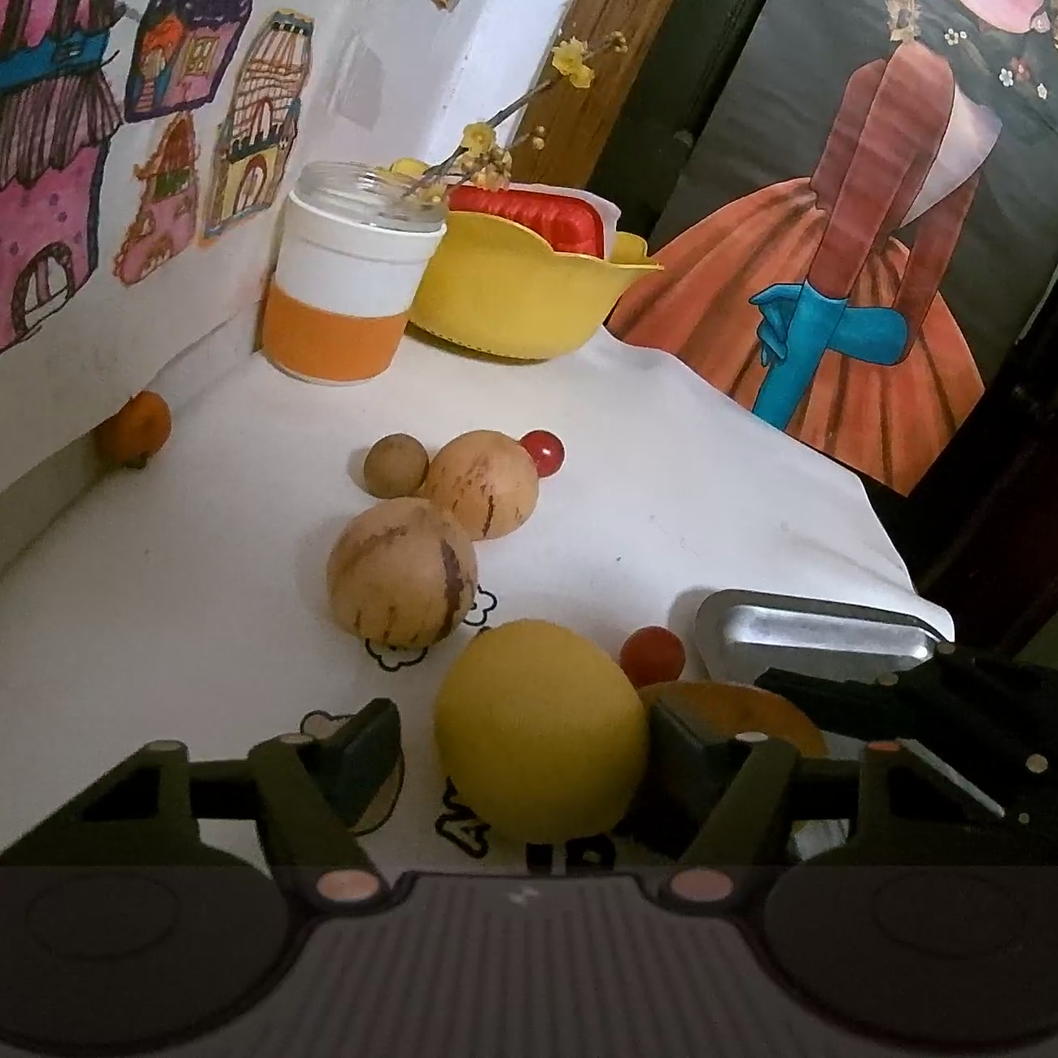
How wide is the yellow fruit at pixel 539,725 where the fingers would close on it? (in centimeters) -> About 5.5 cm
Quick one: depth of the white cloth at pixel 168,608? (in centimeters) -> About 16.6 cm
